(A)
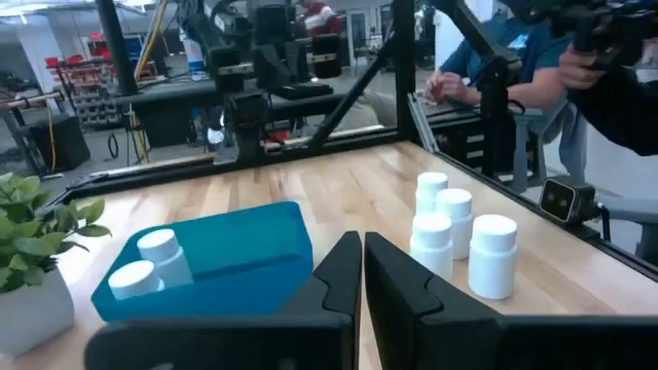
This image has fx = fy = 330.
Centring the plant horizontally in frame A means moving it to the right.
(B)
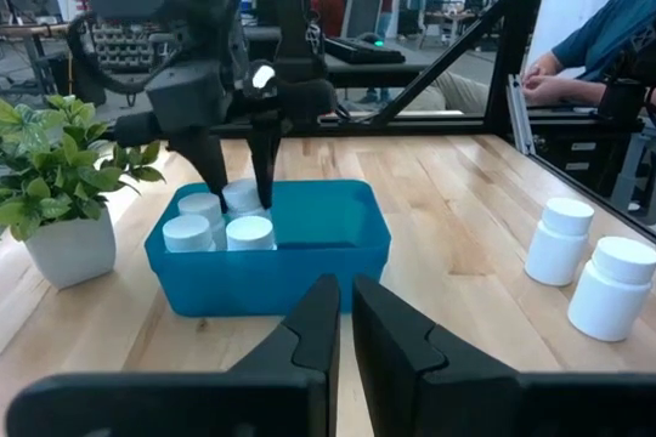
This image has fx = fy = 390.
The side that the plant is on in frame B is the left.
